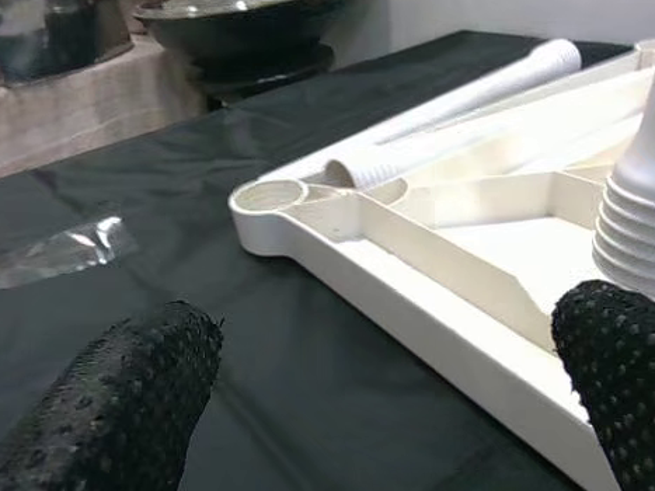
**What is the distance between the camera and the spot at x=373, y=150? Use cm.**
About 38.8 centimetres.

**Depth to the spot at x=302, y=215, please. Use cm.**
About 36.2 centimetres.

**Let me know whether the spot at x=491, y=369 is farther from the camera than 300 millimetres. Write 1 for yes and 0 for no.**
0

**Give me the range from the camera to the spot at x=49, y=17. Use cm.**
About 98.8 centimetres.

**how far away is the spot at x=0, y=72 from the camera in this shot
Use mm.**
About 960 millimetres.

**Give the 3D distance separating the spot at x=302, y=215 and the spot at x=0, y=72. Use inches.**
About 32.9 inches.

